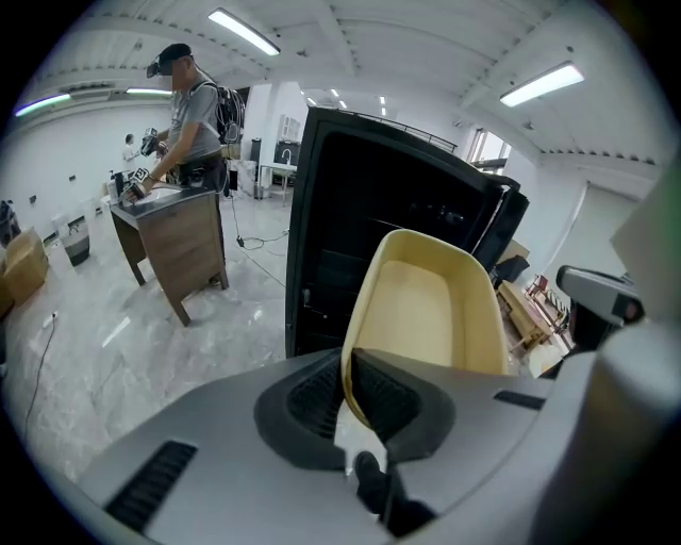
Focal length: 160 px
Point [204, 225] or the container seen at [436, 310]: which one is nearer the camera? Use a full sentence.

Of the two, point [204, 225] and the container seen at [436, 310], the one nearest the camera is the container seen at [436, 310].

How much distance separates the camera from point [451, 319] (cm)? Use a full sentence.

From the viewpoint of this photo, point [451, 319] is 15 centimeters away.

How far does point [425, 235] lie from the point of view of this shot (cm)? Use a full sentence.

The range from the camera to point [425, 235] is 15 centimeters.

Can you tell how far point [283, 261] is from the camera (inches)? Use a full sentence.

The camera sees point [283, 261] at a depth of 64 inches.

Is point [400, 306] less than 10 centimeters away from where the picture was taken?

No

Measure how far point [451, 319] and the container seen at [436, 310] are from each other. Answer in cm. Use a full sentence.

The straight-line distance between point [451, 319] and the container seen at [436, 310] is 2 centimeters.

